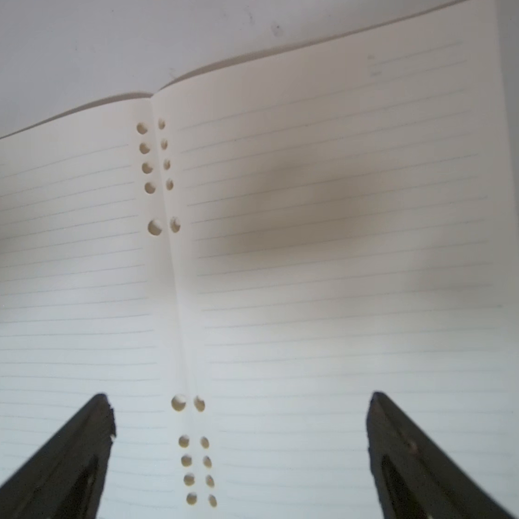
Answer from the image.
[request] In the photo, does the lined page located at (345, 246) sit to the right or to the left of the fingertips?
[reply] right
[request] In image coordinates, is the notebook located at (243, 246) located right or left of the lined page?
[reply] left
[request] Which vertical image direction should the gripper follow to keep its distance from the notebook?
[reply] down
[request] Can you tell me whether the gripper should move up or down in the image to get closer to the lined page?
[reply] up
